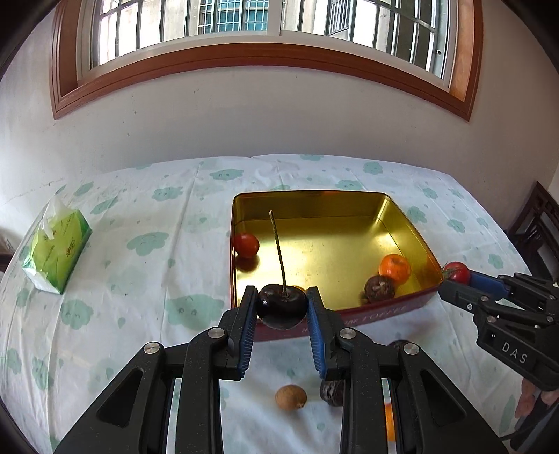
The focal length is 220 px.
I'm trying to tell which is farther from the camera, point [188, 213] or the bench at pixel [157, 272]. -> Probably point [188, 213].
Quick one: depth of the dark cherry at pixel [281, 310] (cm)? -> I'd estimate 10.3 cm.
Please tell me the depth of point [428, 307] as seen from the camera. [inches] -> The depth is 8.6 in.
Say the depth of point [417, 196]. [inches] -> 16.3 in from the camera.
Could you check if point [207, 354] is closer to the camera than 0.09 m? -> Yes
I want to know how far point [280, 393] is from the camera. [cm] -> I'd say 14.0 cm.
